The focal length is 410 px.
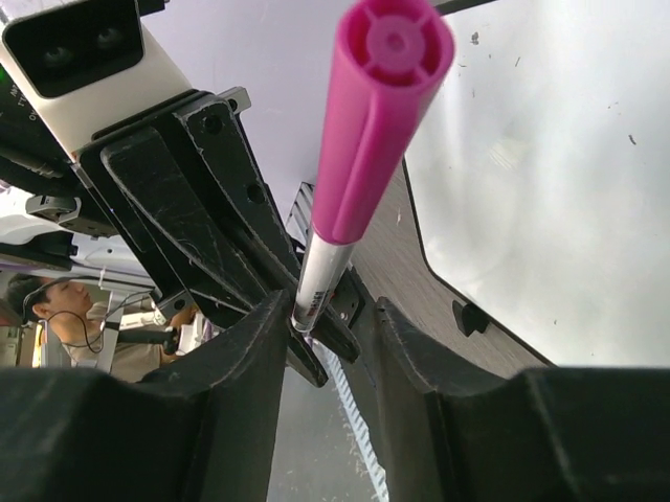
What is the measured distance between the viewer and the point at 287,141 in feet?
2.602

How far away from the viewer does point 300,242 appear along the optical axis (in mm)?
780

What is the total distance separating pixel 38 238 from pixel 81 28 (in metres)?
0.394

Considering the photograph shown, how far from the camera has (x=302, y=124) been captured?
781 mm

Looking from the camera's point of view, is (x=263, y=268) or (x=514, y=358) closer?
(x=263, y=268)

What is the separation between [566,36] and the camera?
0.152 meters

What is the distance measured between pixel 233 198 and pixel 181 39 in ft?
2.050

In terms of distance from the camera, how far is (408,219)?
46.9 cm

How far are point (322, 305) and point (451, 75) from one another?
0.153m

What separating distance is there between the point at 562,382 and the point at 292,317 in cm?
13.3

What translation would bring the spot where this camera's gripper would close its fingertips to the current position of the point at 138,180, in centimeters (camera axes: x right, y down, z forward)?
(-7.1, -4.4, 0.4)

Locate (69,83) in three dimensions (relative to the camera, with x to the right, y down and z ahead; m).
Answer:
(-0.098, -0.062, 0.149)

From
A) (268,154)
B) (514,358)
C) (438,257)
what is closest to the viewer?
(514,358)

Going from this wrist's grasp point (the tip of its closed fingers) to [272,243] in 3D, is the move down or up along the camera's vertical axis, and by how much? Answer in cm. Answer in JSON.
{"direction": "up", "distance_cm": 2.1}

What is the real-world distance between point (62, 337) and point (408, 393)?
902 mm

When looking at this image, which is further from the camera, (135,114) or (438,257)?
(438,257)

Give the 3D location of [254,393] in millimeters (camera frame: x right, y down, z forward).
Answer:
(-18, 31, 90)

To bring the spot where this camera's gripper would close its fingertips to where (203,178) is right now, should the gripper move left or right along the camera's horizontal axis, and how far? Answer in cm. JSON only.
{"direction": "left", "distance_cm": 5.2}

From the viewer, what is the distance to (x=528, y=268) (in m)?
0.231

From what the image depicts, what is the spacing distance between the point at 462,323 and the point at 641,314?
156mm

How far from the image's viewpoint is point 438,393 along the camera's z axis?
0.184 ft

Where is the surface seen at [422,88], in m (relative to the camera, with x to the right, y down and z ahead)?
(0.011, -0.021, 0.053)

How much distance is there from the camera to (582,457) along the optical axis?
0.030 m

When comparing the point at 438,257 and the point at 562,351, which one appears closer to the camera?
the point at 562,351

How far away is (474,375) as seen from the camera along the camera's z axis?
0.073 metres

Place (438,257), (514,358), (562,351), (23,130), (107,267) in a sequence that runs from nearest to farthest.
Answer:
(23,130) < (562,351) < (514,358) < (438,257) < (107,267)

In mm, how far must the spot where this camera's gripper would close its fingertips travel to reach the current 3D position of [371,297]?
362
